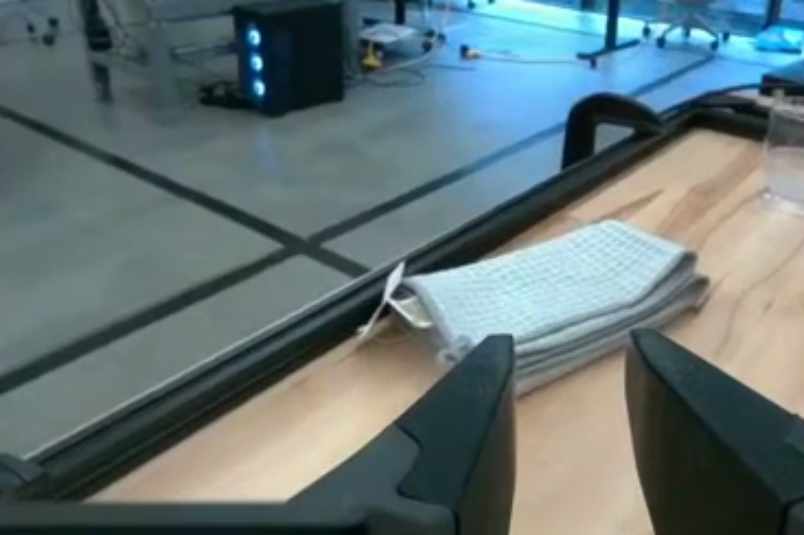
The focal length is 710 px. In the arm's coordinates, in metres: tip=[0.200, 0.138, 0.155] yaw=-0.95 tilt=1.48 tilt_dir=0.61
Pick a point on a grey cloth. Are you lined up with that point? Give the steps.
Grey cloth: pixel (599, 283)
Going straight down, the gripper lands: below the image
Gap right in the image ≈ 0.056 m
Gap up in the image ≈ 0.295 m
Image right, in the arm's axes = (cos(yaw), sin(yaw)) = (cos(-0.95), sin(-0.95)) = (0.582, -0.813)
Image up, in the arm's axes = (-sin(yaw), cos(yaw)) = (0.813, 0.582)
Move = gap right × image right + gap up × image up = 0.056 × (0.582, -0.813) + 0.295 × (0.813, 0.582) = (0.272, 0.126) m
Target = tip + move = (0.200, 0.138) + (0.272, 0.126) = (0.472, 0.264) m
Length of the move = √(0.272² + 0.126²) = 0.300 m
Lined up (within 0.02 m)? 0.300 ≥ 0.02, so no
